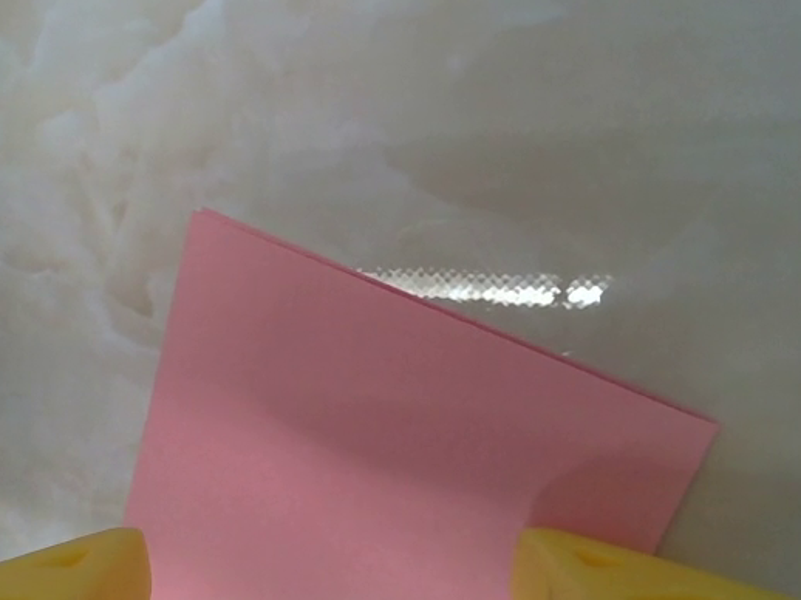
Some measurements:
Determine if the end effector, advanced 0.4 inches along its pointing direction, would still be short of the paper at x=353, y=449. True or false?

true

